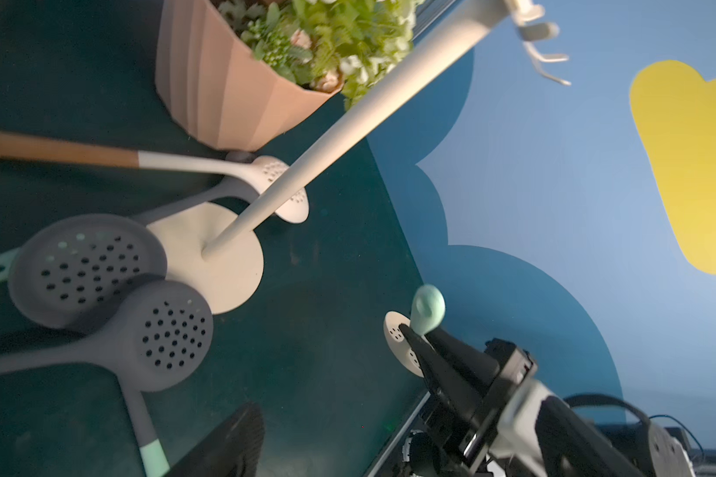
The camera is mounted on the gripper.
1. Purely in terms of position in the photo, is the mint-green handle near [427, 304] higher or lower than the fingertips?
Higher.
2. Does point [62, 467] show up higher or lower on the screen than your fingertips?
Lower.
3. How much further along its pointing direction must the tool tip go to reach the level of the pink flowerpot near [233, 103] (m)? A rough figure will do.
Roughly 0.30 m.
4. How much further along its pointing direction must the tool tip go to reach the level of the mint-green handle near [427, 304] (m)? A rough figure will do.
Roughly 0.12 m.
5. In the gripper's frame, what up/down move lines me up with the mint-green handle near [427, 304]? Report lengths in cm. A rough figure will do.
Down: 6 cm.
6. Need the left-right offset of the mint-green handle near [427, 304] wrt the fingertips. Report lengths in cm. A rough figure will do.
Right: 2 cm.
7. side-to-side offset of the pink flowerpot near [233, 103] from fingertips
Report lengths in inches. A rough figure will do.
Left: 8 in.
